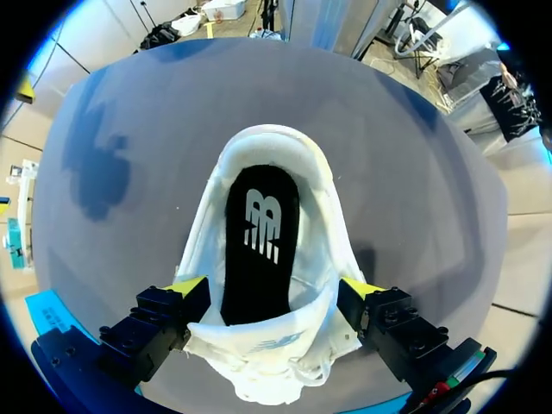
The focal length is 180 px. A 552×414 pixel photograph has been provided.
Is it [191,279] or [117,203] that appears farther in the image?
[117,203]

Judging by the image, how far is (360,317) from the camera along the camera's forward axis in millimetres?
68

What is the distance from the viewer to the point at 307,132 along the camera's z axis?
195 mm

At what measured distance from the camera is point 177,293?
70mm

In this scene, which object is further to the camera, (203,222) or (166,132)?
(166,132)

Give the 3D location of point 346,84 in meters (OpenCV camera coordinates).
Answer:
(0.104, -0.184, 0.202)

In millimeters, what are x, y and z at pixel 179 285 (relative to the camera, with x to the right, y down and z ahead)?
(-49, 39, 79)

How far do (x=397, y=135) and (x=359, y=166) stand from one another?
3.62 inches

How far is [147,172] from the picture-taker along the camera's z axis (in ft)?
0.615

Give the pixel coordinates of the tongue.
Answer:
(267, 349)

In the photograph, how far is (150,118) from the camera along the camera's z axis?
19.2cm

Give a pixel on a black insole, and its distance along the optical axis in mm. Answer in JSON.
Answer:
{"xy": [259, 259], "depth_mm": 145}

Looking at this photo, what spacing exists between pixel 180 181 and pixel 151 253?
9.6 cm

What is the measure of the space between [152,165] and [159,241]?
97 mm

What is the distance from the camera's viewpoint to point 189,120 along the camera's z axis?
193mm

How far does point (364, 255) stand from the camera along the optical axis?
0.619 feet

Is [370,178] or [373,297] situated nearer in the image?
[373,297]

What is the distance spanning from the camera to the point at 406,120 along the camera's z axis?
0.664ft

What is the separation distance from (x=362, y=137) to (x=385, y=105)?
0.285 ft
